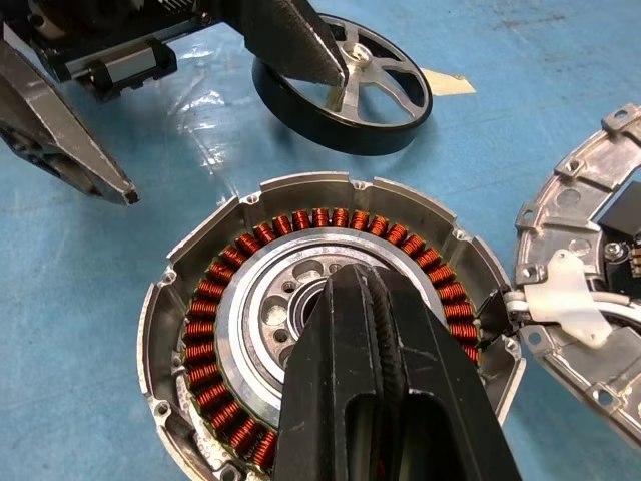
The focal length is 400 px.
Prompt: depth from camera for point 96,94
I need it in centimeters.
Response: 13.9 centimeters

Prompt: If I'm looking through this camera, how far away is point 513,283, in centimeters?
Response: 10.4 centimeters

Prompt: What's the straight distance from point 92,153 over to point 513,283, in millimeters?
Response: 110 millimeters

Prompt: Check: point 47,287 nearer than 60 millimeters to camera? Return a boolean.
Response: false

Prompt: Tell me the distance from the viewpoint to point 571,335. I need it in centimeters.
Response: 9.2 centimeters

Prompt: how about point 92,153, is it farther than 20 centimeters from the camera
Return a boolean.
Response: false

